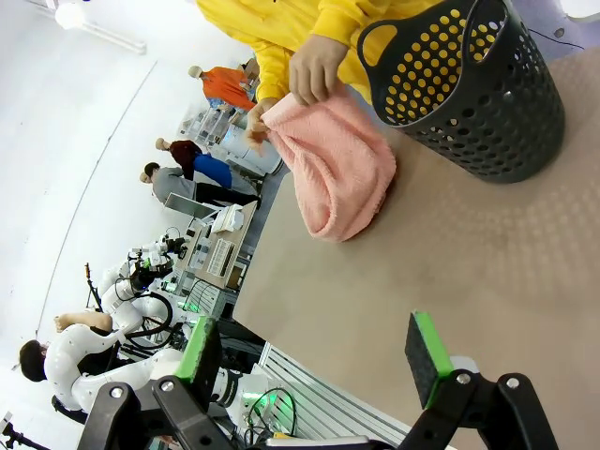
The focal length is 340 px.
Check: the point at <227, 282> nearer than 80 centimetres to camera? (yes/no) no
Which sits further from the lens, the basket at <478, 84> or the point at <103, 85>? the point at <103, 85>
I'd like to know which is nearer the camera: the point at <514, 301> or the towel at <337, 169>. the point at <514, 301>
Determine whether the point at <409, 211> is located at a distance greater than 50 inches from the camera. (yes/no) no
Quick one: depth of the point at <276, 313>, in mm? around 912 millimetres
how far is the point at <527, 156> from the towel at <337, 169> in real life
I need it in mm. around 370 millimetres
